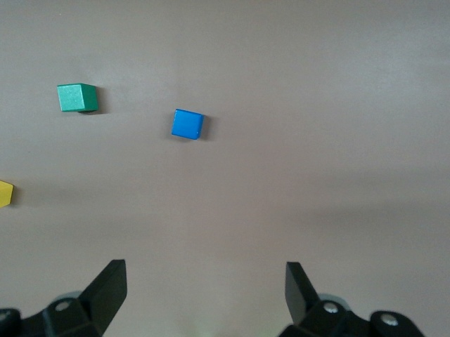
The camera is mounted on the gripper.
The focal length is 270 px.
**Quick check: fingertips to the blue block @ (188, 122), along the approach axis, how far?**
about 36.6 centimetres

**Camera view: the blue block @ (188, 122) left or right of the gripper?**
left

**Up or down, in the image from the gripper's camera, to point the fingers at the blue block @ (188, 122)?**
up

